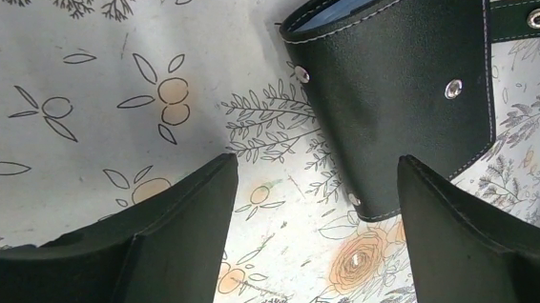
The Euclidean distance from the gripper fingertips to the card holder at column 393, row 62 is 45 mm.
